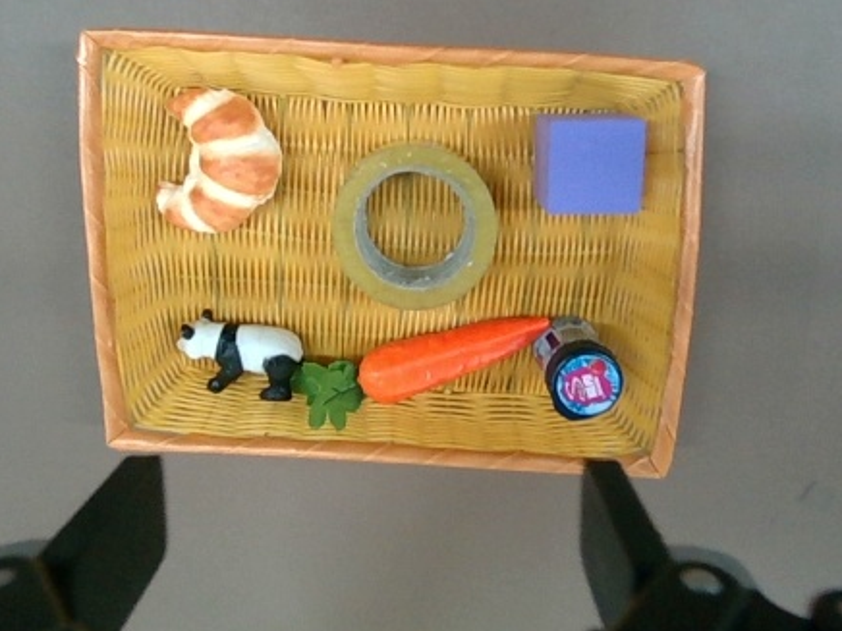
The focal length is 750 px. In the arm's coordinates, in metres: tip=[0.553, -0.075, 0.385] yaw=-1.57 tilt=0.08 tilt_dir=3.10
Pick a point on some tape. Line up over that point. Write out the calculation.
Tape: at (416, 222)
Going straight down, the gripper lands at: (407, 221)
Error right in the picture ≈ 0.006 m
Error up in the picture ≈ -0.002 m
Picture right, in the arm's axes = (cos(yaw), sin(yaw)) = (cos(-1.57), sin(-1.57)) = (0.001, -1.000)
Picture up, in the arm's axes = (-sin(yaw), cos(yaw)) = (1.000, 0.001)
Move = error right * picture right + error up * picture up = 0.006 * (0.001, -1.000) + (-0.002) * (1.000, 0.001) = (-0.002, -0.006) m
New position = tip + move = (0.553, -0.075) + (-0.002, -0.006) = (0.551, -0.081) m
Length of the move = sqrt((-0.002)^2 + (-0.006)^2) = 0.006 m
Lined up before the move (within 0.02 m)? 0.006 < 0.02, so yes
